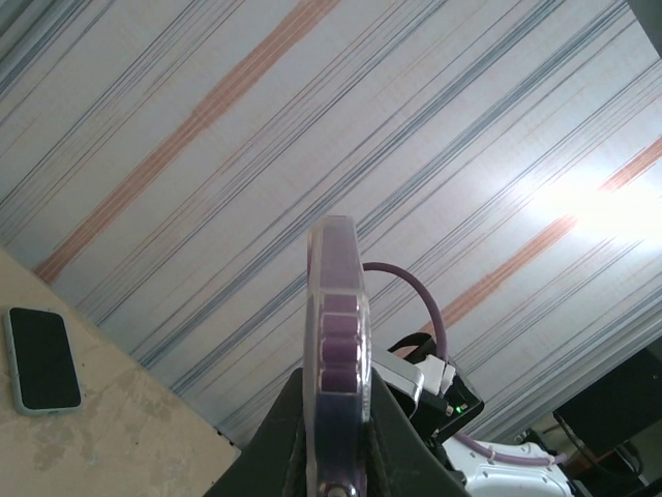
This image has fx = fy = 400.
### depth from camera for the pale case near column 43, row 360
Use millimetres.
approximately 500 millimeters

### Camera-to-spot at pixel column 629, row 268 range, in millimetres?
approximately 712 millimeters

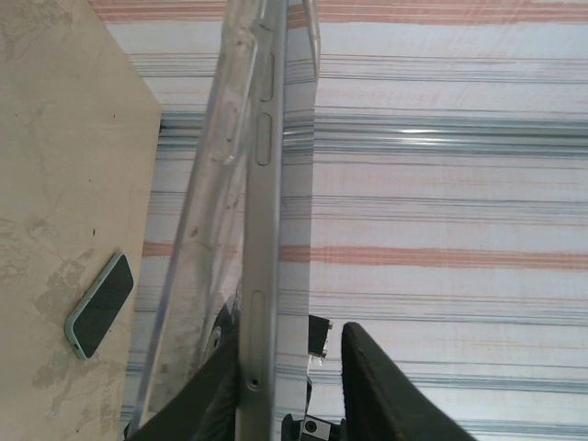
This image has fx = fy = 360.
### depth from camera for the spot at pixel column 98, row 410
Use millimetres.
approximately 512 millimeters

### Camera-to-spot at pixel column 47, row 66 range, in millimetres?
approximately 392 millimeters

